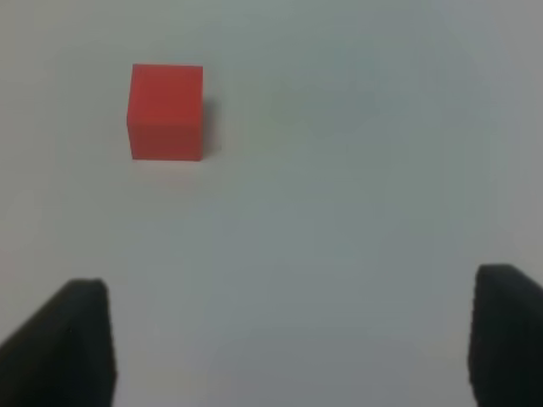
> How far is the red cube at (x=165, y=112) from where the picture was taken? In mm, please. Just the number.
387
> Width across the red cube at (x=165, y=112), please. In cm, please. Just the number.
4
